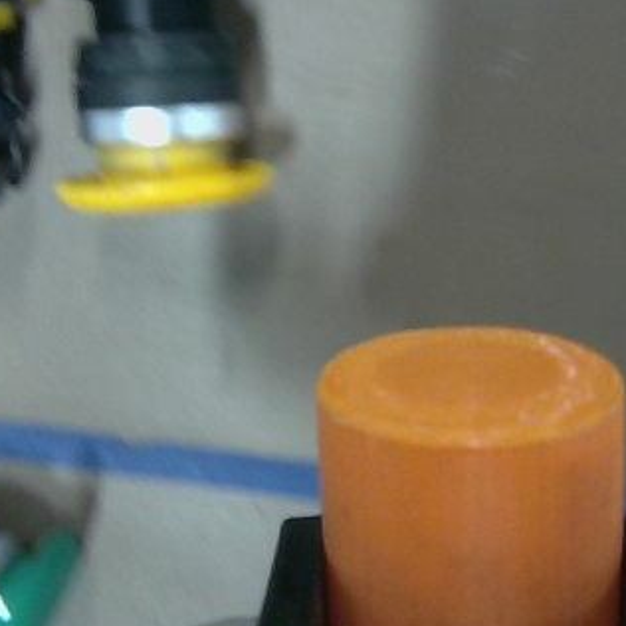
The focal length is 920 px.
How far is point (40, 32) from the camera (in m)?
0.186
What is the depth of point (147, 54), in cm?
15.7
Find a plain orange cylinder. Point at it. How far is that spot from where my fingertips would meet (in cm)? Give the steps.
Where the fingertips would meet: pixel (464, 568), depth: about 16.0 cm
Plain orange cylinder: pixel (472, 454), depth: about 10.9 cm
Ahead = object depth - fingertip depth = 10.9 - 16.0 = -5.1 cm
Right of the fingertips: about -0.3 cm
Down from the fingertips: about -3.2 cm
Total distance = sqrt(ahead^2 + right^2 + down^2) = sqrt((-5.1)^2 + (-0.3)^2 + (-3.2)^2) = 6.0 cm
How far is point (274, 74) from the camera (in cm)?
19.0
